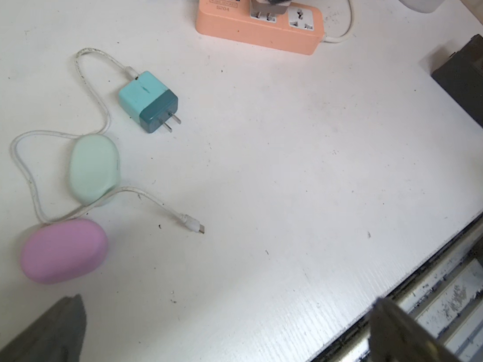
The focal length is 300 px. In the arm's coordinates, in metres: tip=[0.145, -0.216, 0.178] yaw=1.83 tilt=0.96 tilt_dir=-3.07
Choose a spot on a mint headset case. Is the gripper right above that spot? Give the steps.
Mint headset case: pixel (94, 176)
Going straight down, the gripper lands at: (174, 309)
Error right in the image: about -0.077 m
Error up in the image: about 0.094 m
Image right, in the arm's axes = (cos(yaw), sin(yaw)) = (cos(1.83), sin(1.83)) = (-0.256, 0.967)
Image up, in the arm's axes = (-sin(yaw), cos(yaw)) = (-0.967, -0.256)
Move = error right * image right + error up * image up = -0.077 * (-0.256, 0.967) + 0.094 * (-0.967, -0.256) = (-0.071, -0.099) m
New position = tip + move = (0.145, -0.216) + (-0.071, -0.099) = (0.074, -0.315) m
Distance to move = sqrt((-0.071)^2 + (-0.099)^2) = 0.122 m
Lined up (within 0.02 m)? 0.122 >= 0.02, so no
